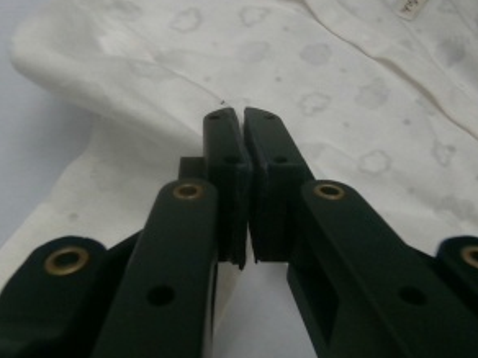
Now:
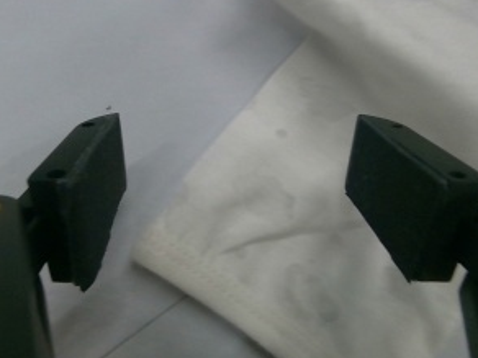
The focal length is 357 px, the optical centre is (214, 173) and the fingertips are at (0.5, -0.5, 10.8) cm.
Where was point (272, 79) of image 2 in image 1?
[67, 170]
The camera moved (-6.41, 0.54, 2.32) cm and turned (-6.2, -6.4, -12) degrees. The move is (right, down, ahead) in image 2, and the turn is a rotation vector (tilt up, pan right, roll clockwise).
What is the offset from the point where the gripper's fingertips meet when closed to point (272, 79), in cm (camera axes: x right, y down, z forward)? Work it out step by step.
Match in image 1: (67, 170)
Lens distortion: small
Corrected for the turn = (67, 170) rotated by (6.2, 6.4, 12) degrees = (118, 107)
Shift in x = 118 - 272 = -154 px
Pixels from centre = 118 - 214 = -96 px
Depth = (focal length * move right - pixels from centre * move ahead) / shift = (357 * (-6.41) - (-96) * 2.32) / (-154) = (-2288.37 - (-222.72)) / (-154) = -2065.65 / (-154) = 13.4 cm
Right of the camera = (x - centre x) * depth / focal length = (272 - 214) * 13.4 / 357 = 2.2 cm
Down from the camera = (y - centre y) * depth / focal length = (79 - 173) * 13.4 / 357 = -3.5 cm
Offset = (right, down, depth) - fingertips = (2.2, -3.5, 13.4) - (0.5, -0.5, 10.8) = (1.7, -3.0, 2.6) cm
Between the fingers? no
